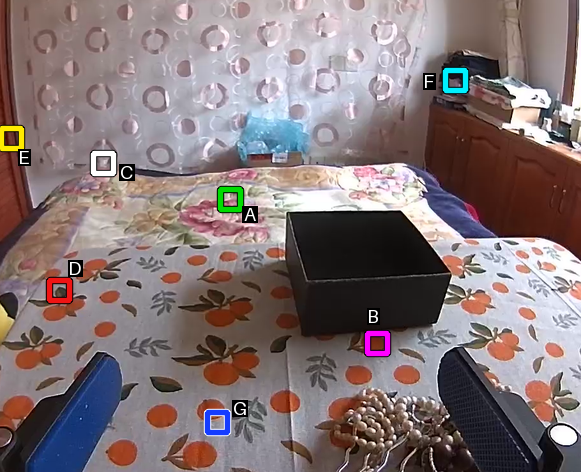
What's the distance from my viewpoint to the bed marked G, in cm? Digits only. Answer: 24.0
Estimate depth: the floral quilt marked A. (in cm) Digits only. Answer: 132.5
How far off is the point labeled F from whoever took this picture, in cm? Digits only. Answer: 201.1
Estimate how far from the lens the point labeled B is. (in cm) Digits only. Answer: 31.6
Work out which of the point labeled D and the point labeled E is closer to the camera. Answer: point labeled D
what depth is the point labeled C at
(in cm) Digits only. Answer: 201.8
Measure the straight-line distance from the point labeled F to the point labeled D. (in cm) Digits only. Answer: 225.9
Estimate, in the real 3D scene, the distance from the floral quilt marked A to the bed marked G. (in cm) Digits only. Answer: 112.4
